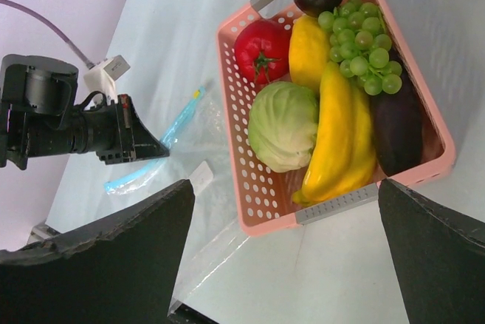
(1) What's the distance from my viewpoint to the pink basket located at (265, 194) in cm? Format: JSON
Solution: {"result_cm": 36.8}
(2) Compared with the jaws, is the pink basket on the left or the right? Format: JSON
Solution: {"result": "left"}
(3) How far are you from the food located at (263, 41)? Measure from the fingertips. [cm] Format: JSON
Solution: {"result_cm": 29.3}
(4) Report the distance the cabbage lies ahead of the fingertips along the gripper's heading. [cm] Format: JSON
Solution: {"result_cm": 15.5}
